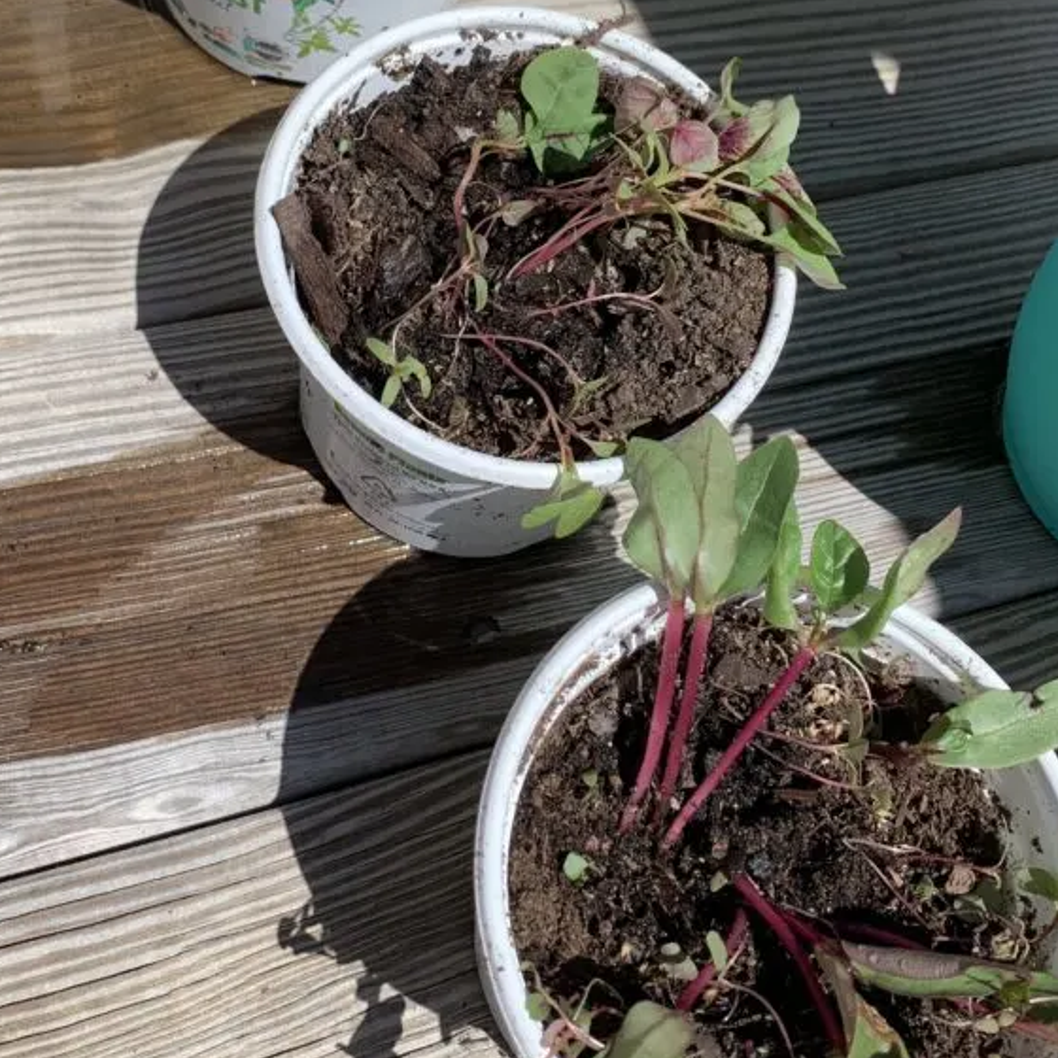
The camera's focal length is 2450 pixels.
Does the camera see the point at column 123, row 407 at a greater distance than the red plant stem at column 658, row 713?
yes
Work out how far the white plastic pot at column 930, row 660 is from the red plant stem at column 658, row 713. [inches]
2.1 in
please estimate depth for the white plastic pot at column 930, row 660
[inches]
18.0 in
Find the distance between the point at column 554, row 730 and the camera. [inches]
18.1 in
